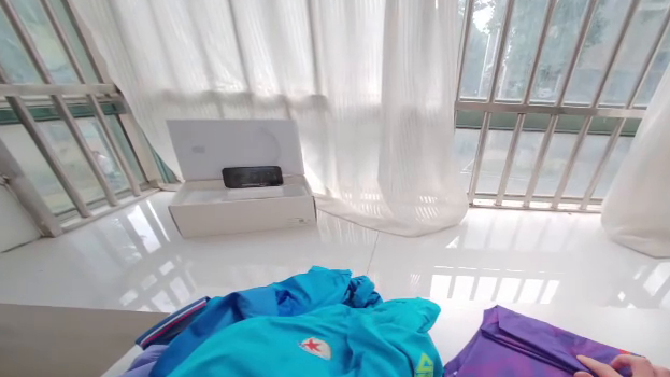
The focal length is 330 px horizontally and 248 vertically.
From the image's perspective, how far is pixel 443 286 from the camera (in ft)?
4.346

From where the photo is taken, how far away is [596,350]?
35.7cm

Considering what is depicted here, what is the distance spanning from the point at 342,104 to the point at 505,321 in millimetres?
847

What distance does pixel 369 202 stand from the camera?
3.523ft

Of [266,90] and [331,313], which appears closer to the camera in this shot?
[331,313]

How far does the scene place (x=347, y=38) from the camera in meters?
0.952

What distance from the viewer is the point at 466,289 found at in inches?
51.54

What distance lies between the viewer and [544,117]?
37.09 inches

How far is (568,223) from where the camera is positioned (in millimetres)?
1025

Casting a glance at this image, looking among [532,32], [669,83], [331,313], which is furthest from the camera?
[532,32]

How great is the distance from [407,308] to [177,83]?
1.077 metres

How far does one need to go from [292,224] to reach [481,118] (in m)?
0.707

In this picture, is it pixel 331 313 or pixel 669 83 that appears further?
pixel 669 83

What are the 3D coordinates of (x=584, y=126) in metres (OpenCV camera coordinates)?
(0.747, -0.255, 0.918)

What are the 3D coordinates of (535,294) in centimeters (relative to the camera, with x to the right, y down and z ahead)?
(84.4, 58.3, 119.3)

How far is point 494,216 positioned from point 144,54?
1.203 metres

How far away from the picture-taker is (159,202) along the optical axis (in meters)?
1.538

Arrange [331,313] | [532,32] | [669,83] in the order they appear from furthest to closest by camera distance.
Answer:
[532,32]
[669,83]
[331,313]

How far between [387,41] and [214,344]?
3.036ft

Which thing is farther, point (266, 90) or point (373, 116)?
point (266, 90)

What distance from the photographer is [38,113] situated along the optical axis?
1032 mm

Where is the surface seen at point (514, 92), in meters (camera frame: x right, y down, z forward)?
(0.512, -0.358, 0.929)

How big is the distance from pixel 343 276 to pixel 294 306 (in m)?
0.105
